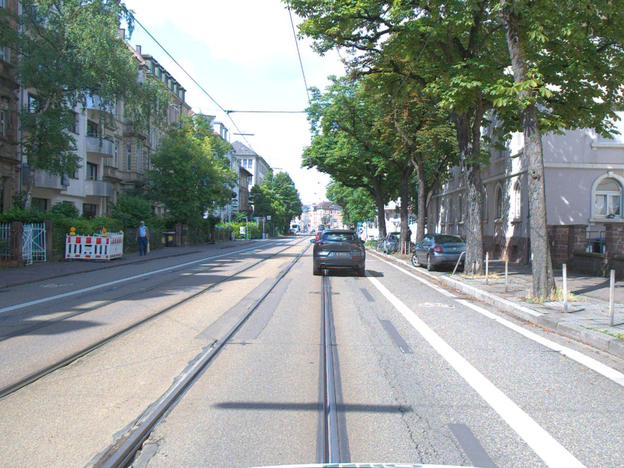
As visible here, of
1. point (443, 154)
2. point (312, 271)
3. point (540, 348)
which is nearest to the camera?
point (540, 348)

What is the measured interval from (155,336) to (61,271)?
49.0ft

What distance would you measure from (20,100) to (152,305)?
2754 centimetres

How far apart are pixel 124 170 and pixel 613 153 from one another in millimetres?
40066

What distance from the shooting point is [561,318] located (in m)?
11.0

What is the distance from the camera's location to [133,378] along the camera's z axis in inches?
258

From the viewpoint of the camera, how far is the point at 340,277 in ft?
68.6

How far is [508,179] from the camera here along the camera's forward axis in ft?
101

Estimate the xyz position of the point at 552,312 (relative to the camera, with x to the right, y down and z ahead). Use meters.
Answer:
(4.58, 1.42, 11.79)

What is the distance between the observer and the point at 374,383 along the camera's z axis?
21.1 ft

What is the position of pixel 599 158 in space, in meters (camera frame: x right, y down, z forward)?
(12.08, -3.03, 25.99)

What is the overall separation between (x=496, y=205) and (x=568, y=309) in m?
21.3

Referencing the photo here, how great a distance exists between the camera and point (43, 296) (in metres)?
14.8

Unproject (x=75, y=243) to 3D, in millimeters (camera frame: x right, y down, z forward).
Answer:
(-9970, 402, 26994)

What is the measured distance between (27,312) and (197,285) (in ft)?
20.4

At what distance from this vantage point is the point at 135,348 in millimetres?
8216

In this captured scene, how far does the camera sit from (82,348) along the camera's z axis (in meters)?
8.33

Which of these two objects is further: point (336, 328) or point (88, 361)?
point (336, 328)

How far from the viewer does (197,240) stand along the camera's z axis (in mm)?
56085

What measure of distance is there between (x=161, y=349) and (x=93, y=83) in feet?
75.6

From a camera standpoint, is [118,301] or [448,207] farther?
[448,207]

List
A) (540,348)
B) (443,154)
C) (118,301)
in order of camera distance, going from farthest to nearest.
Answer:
(443,154)
(118,301)
(540,348)

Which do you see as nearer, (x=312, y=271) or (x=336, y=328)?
(x=336, y=328)
